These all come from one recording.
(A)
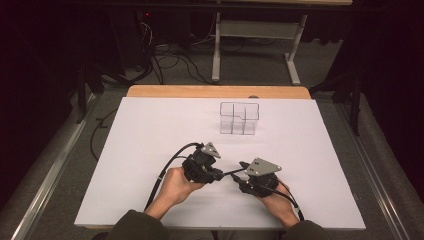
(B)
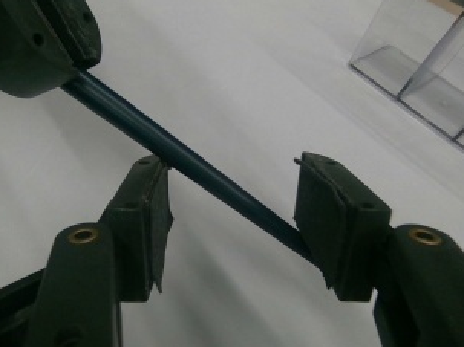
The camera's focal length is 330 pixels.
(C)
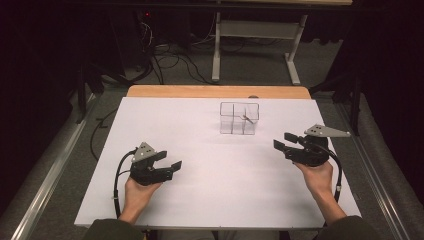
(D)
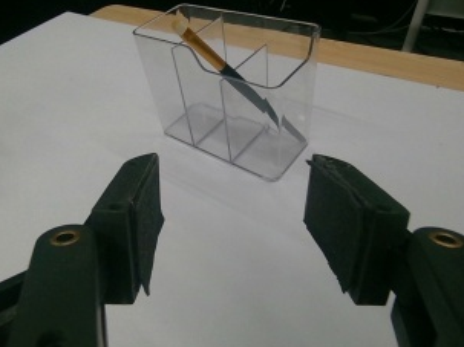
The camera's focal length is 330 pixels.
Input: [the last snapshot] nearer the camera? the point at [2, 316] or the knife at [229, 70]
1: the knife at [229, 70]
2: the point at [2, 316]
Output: 2
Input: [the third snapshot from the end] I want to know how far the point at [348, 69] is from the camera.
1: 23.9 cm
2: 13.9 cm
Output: 1
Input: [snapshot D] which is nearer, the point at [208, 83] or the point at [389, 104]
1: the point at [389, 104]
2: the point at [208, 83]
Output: 2
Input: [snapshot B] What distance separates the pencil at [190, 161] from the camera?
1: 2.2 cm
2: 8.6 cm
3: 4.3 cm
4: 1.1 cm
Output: 2
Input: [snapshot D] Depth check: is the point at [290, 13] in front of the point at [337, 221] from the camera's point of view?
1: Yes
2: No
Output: 2
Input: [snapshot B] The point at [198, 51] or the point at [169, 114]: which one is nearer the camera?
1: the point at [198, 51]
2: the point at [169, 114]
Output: 2
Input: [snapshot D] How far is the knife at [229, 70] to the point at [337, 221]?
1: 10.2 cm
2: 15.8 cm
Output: 2
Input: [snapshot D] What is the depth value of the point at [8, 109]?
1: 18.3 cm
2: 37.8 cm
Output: 2
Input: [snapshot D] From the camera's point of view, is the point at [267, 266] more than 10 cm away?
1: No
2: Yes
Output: 2
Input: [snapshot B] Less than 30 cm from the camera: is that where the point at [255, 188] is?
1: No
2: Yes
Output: 2
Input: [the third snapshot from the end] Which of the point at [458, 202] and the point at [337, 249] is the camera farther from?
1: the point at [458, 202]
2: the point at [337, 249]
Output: 1
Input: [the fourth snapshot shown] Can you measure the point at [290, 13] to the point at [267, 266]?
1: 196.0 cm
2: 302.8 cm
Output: 1
